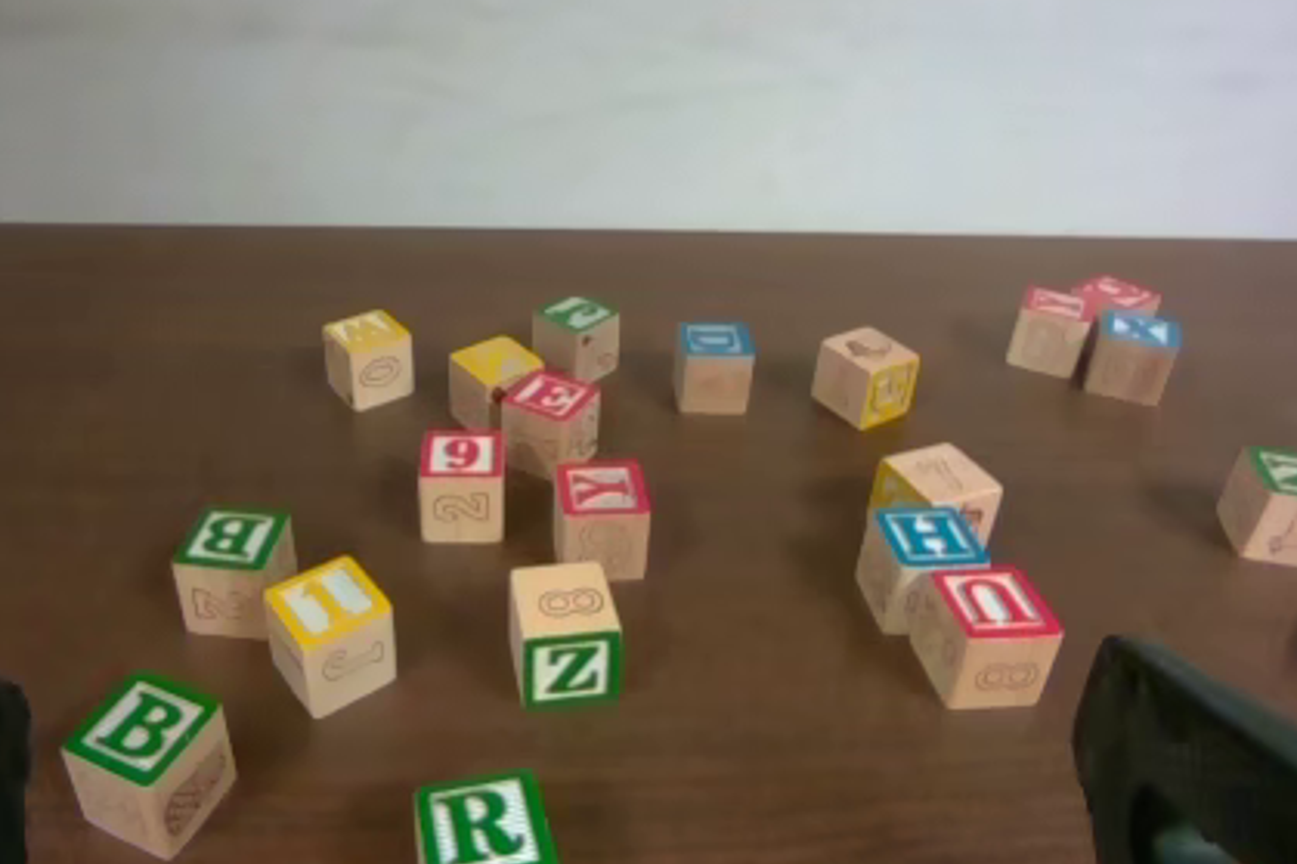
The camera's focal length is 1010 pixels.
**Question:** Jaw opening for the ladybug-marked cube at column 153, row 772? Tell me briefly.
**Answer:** Around 40 mm across.

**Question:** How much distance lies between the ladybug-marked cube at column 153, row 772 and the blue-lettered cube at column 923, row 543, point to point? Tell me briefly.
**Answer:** About 242 mm apart.

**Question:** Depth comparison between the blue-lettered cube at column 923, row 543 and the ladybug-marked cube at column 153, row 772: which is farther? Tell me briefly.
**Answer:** Looks like the blue-lettered cube.

